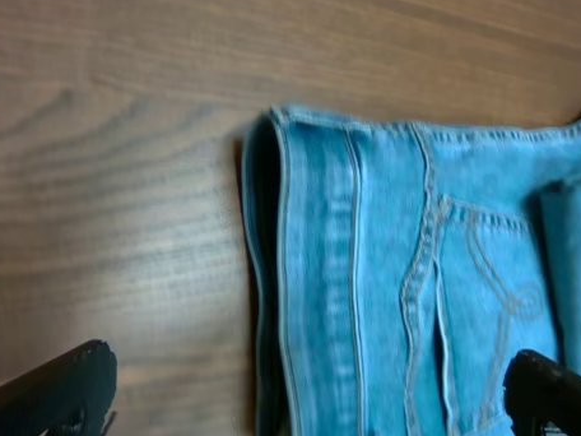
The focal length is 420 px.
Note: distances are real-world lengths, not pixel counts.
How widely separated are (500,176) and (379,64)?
11.1 centimetres

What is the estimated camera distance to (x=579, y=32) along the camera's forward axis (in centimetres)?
35.4

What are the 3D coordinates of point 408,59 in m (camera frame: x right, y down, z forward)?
(0.078, -0.105, 0.270)

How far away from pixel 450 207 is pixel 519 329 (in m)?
0.094

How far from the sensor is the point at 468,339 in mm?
245

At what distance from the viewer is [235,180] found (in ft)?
0.706

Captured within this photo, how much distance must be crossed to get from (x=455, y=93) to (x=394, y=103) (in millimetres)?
56

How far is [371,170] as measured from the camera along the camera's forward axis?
222mm

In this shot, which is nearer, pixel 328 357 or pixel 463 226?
pixel 328 357

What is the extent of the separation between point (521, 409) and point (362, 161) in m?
0.150

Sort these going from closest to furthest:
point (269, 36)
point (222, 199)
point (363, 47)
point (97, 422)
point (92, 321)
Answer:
point (97, 422), point (92, 321), point (222, 199), point (269, 36), point (363, 47)

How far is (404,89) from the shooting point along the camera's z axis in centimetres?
26.6

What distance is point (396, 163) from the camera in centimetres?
23.6

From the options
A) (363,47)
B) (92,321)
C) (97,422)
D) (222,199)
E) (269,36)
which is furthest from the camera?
(363,47)

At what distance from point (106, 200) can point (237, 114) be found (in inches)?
3.06

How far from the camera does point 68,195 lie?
185 mm

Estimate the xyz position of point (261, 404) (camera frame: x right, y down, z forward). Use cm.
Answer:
(-1.4, 9.2, 20.4)

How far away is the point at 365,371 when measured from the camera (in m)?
0.208

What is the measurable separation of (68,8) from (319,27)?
13.0 cm

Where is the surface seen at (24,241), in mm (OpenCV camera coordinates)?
(-110, 10, 177)

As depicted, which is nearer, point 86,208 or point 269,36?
point 86,208

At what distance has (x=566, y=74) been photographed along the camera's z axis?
1.113ft

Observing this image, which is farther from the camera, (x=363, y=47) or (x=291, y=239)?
(x=363, y=47)
